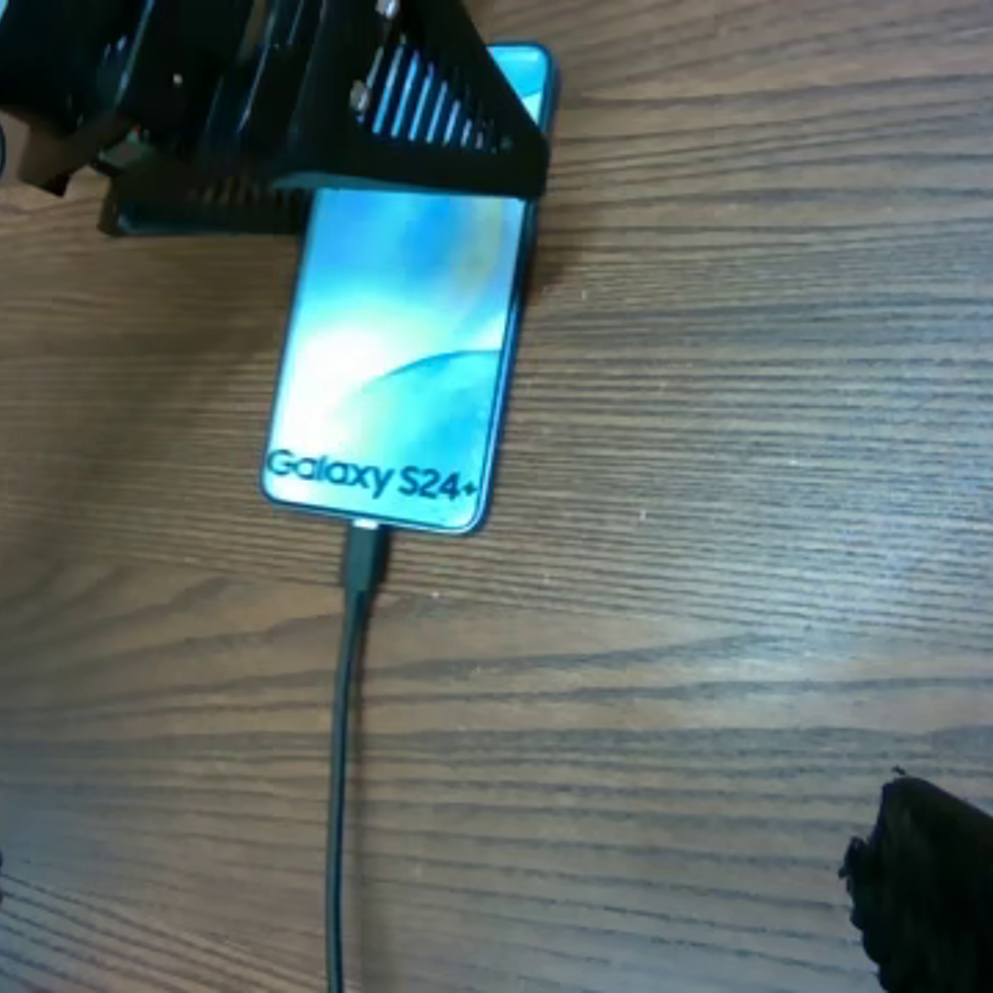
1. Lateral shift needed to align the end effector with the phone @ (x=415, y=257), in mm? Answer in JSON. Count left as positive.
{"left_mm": 10}
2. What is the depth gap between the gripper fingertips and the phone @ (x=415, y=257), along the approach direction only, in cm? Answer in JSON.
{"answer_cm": 22.6}
